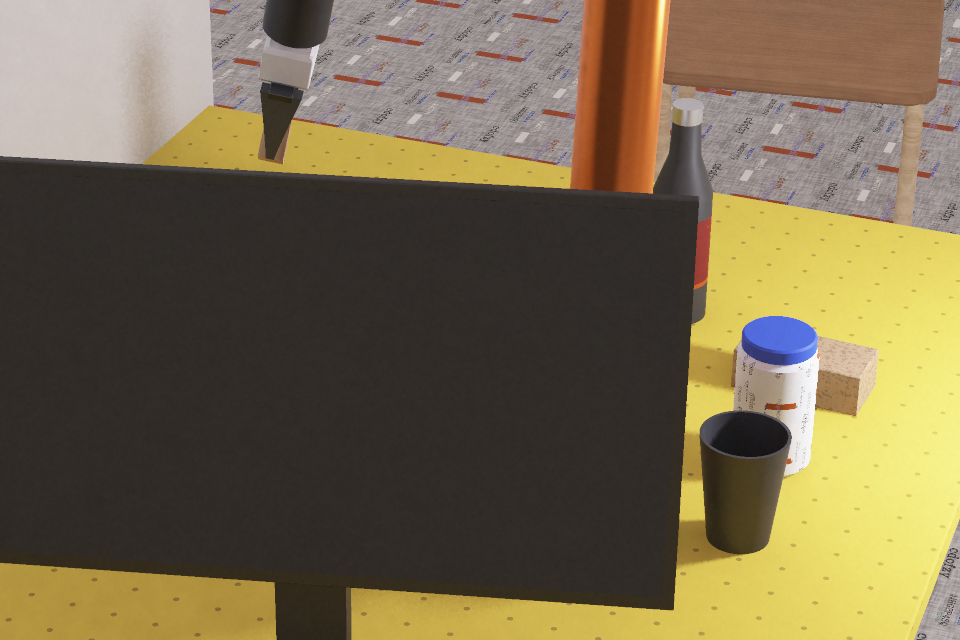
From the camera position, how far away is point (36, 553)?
1.929m

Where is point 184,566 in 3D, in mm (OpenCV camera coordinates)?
(-224, 187, 1921)

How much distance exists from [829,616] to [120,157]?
3.504 feet

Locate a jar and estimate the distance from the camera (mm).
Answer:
(780, 379), 2251 mm

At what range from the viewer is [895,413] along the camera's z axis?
2.411 m

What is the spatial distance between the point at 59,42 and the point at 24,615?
749 mm

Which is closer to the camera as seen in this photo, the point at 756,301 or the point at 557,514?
the point at 557,514

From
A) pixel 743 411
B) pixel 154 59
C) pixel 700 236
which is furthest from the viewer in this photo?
pixel 154 59

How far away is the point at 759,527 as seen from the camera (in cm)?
218.8

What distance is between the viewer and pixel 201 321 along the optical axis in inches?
71.42

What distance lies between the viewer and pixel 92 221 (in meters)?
1.784

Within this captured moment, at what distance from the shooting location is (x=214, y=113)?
2989 millimetres

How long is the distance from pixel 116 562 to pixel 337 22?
332.2 centimetres

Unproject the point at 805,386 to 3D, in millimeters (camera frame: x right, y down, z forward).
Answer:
(291, 60, 2263)

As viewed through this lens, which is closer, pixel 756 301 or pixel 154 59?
pixel 756 301

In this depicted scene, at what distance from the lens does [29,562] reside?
1934 millimetres

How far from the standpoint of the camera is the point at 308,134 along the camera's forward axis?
9.651 feet

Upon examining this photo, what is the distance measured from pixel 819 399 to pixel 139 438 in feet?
2.602
